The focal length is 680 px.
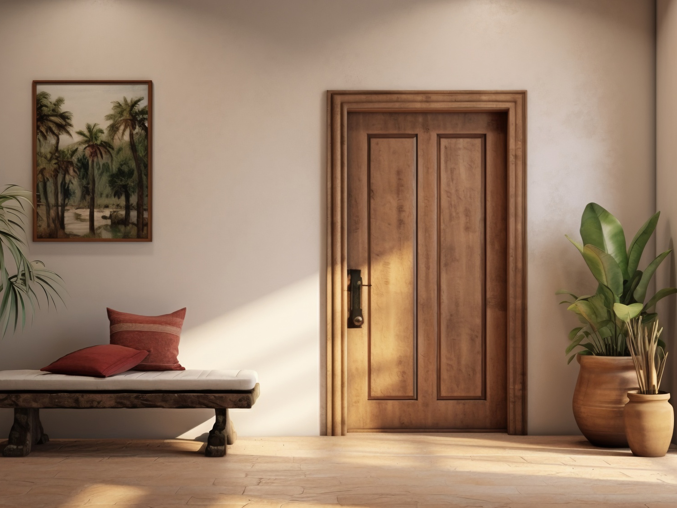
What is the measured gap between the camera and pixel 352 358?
187 inches

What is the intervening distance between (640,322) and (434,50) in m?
2.22

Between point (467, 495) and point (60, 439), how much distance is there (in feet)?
9.21

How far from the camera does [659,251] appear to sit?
4.53 meters

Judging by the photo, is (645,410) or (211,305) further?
(211,305)

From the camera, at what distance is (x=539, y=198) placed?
4.58 metres

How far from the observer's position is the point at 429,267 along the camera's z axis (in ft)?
15.6

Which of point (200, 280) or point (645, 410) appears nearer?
point (645, 410)

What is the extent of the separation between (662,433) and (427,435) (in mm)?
1487

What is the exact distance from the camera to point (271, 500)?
320 centimetres

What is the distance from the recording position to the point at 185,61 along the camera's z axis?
15.3 ft

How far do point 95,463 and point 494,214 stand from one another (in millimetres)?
2968

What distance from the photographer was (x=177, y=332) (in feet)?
14.6

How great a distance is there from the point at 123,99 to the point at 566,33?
9.94 ft

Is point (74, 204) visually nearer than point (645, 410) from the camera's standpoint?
No

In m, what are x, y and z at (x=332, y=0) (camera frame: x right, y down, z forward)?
(-0.04, -1.72, 4.65)

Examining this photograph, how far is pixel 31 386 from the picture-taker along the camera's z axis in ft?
13.1

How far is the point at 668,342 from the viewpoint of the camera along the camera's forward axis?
4409 mm

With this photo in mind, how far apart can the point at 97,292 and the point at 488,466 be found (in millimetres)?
2781

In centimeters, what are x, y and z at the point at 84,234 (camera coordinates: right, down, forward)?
(-171, -13, 470)

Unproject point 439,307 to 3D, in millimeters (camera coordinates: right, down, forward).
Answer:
(706, 373, 4742)
